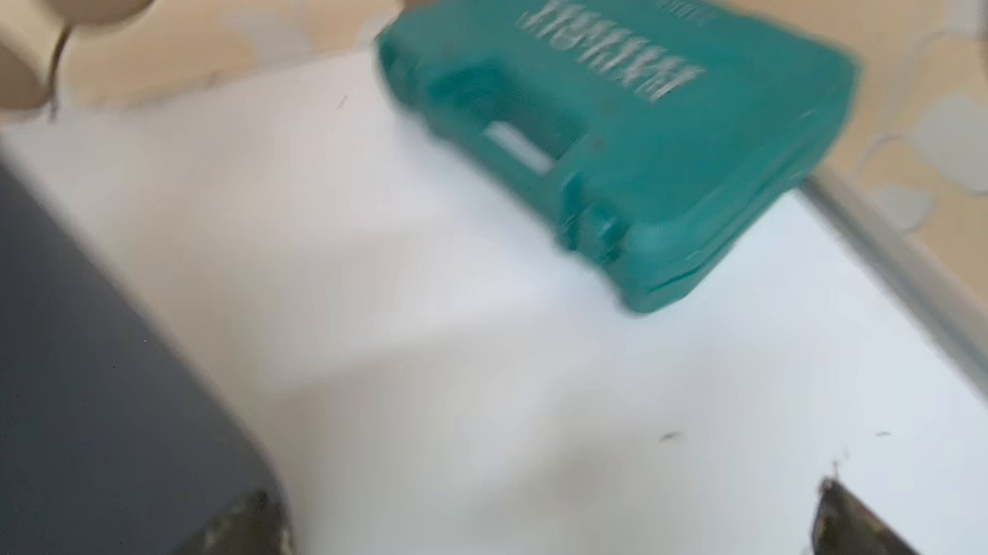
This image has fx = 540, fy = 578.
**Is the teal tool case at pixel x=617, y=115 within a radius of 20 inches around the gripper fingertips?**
yes

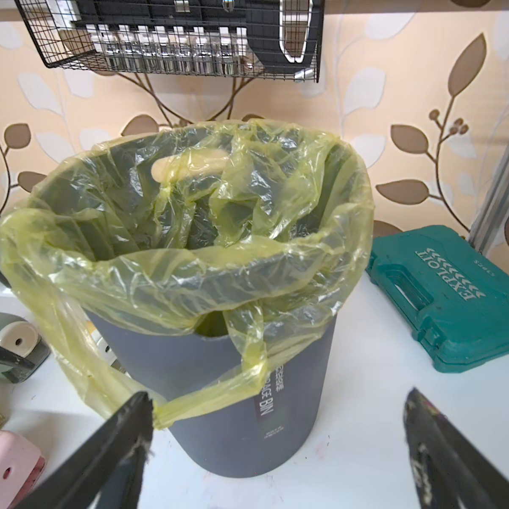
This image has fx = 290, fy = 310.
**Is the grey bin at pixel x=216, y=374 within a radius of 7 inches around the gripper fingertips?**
yes

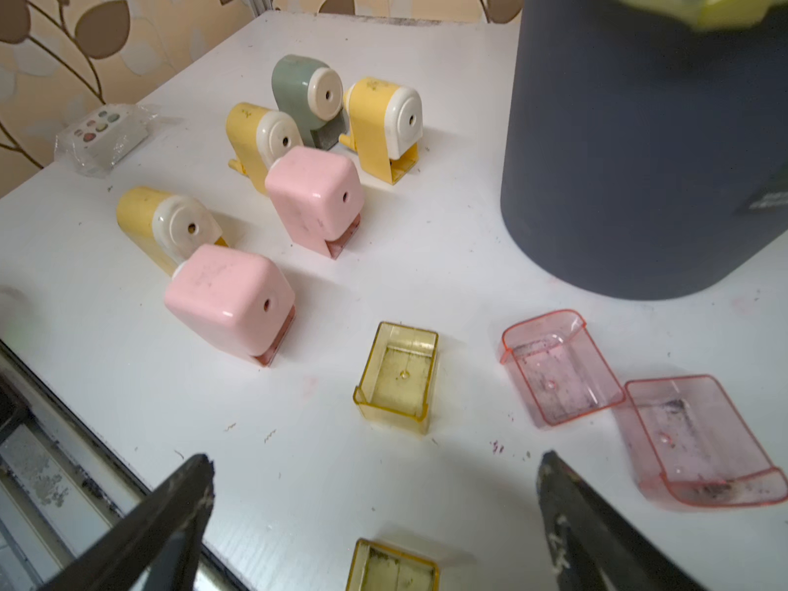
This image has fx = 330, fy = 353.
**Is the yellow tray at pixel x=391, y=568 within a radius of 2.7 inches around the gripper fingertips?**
no

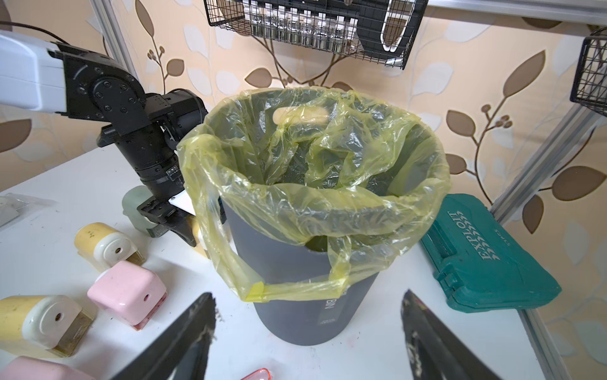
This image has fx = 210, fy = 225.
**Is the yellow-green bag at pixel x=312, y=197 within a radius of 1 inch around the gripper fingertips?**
no

